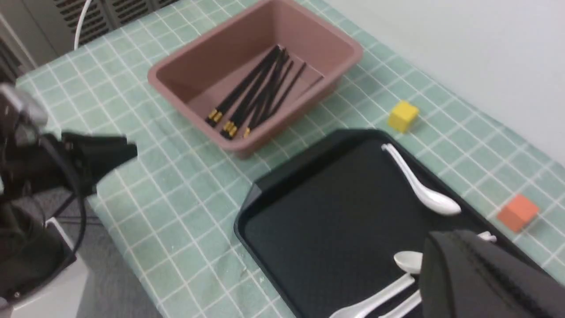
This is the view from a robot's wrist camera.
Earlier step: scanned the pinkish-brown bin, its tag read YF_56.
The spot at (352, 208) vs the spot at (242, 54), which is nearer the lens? The spot at (352, 208).
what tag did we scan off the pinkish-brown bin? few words Tag YF_56
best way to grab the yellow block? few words Grip it by opposite sides
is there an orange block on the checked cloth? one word Yes
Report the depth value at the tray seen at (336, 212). 60.3cm.
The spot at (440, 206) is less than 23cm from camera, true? No.
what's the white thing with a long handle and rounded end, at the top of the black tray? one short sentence It's a white spoon.
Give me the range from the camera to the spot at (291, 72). 78.5cm.
